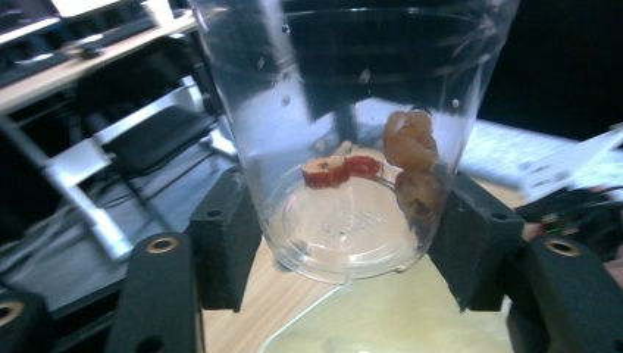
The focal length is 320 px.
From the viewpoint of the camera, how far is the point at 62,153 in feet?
4.705

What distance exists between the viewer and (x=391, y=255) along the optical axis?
3.27 inches

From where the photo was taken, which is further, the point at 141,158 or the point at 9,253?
the point at 9,253

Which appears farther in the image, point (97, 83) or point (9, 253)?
point (9, 253)

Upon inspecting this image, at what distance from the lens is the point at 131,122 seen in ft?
5.123

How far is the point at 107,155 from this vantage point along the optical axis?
1103 mm

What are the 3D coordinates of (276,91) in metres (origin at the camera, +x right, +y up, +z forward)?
(-0.007, 0.016, 0.061)

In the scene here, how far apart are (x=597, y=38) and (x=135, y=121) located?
5.984 feet

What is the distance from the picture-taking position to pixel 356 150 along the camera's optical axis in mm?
66

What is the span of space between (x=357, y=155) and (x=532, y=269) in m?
0.043

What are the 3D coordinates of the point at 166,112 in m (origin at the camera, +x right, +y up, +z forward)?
(-0.626, 0.279, 1.373)

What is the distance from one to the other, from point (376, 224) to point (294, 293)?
0.352 meters

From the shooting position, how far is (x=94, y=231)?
1.569 m

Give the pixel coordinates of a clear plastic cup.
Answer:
[346,111]

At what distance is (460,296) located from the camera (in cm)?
8.4

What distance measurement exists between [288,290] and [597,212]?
1.067 feet

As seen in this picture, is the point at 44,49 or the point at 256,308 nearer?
the point at 256,308

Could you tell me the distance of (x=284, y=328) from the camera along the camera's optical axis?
369 mm
